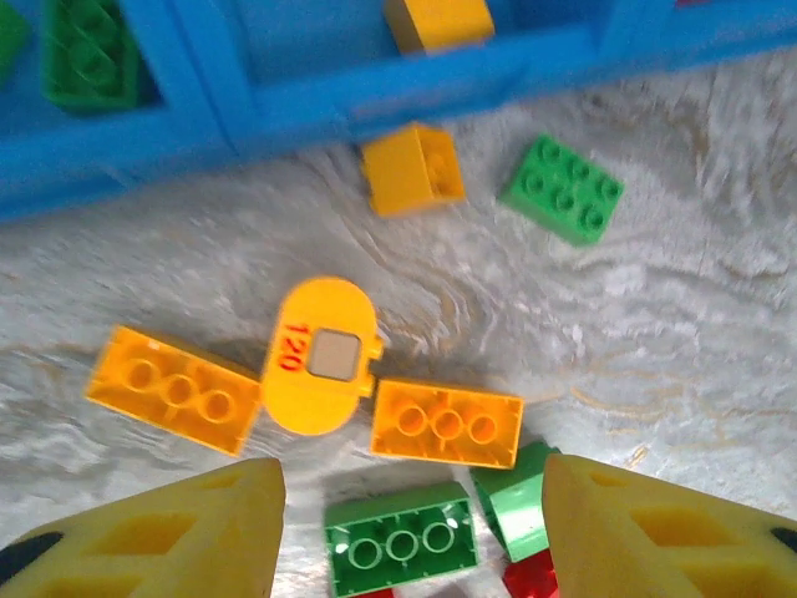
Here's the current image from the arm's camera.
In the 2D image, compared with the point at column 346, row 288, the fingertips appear lower.
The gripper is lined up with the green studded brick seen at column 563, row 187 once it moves 6.9cm right and 2.2cm up.
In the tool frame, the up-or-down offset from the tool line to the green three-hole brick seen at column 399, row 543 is 11.8cm down.
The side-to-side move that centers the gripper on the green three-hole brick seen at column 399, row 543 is 0.5cm left.
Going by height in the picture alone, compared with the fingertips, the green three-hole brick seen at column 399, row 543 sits lower.
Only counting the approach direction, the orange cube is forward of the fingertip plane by 13.7cm.
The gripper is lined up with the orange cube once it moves 0.1cm right and 3.3cm up.
